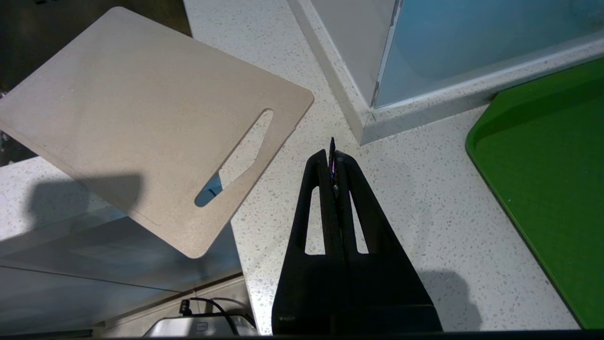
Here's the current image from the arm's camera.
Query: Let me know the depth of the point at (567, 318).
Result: 27.7 cm
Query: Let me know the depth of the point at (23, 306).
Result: 61.2 cm
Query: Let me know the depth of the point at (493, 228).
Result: 31.4 cm
